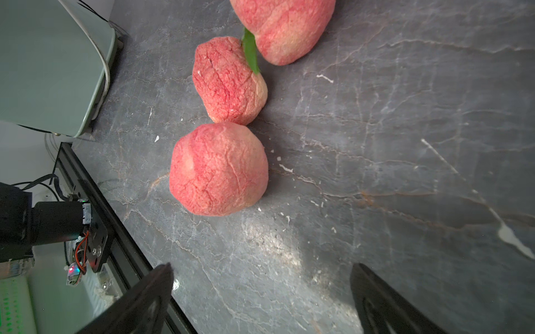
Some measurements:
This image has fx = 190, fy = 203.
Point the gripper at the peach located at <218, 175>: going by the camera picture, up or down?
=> To face the peach located at <218, 175> head-on, the arm should shift in its camera frame up.
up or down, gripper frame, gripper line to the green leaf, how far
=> Looking through the wrist camera, the vertical separation between the gripper's forward line and the green leaf is 103 millimeters up.
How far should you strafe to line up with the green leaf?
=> The side-to-side move that centers the gripper on the green leaf is 11 millimeters left.
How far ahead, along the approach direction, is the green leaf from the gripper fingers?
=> Along where the gripper points, the separation between its tips and the green leaf is 98 millimeters.
